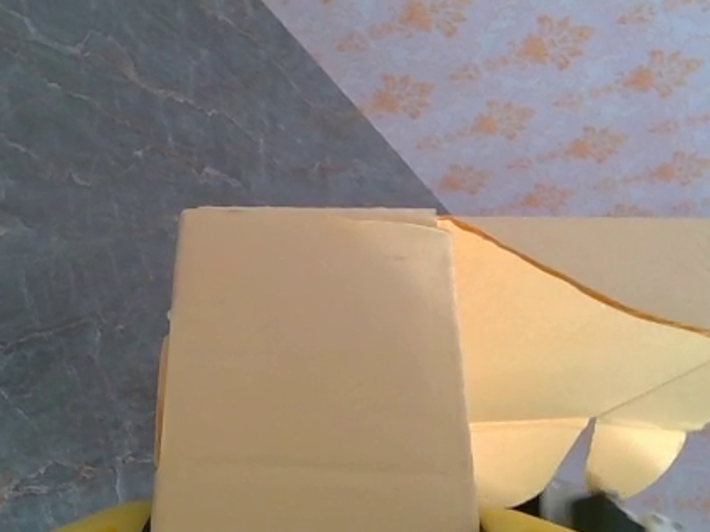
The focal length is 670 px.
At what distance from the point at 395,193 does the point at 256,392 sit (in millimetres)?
537

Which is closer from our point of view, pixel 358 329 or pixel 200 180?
pixel 358 329

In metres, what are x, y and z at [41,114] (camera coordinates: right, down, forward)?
(-0.136, -0.066, 0.284)

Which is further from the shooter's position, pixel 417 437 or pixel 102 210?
pixel 102 210

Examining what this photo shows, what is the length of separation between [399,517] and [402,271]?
34 millimetres

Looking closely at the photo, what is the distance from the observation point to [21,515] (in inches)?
9.53

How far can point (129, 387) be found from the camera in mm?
300

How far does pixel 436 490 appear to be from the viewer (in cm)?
8.3

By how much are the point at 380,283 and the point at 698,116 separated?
573 mm

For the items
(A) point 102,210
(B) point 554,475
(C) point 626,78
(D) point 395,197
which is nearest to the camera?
(B) point 554,475

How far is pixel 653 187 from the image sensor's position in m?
0.676

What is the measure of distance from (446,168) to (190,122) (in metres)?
0.338

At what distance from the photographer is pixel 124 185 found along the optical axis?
0.320 metres

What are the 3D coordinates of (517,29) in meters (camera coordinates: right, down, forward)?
(0.116, -0.170, 0.495)

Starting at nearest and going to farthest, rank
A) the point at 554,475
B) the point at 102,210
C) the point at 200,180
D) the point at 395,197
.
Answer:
the point at 554,475
the point at 102,210
the point at 200,180
the point at 395,197

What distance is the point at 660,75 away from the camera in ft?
1.753

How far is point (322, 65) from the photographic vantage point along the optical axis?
0.528 m

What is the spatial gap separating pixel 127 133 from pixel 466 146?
0.369 m

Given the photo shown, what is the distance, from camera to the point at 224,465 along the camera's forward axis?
0.259 ft

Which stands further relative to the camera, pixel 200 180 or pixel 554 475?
pixel 200 180

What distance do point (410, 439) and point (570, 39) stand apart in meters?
0.481

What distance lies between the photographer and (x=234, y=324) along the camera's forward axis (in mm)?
87

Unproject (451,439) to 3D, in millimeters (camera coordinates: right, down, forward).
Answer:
(13, 23, 87)
